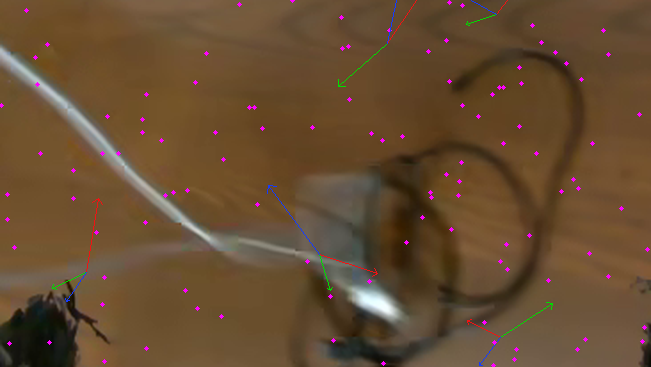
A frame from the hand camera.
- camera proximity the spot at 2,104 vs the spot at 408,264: the spot at 408,264
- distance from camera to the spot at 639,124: 493 mm
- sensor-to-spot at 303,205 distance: 648 mm
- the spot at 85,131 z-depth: 894 mm
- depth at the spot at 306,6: 739 mm
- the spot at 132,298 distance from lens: 738 mm
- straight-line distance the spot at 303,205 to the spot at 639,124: 346 mm
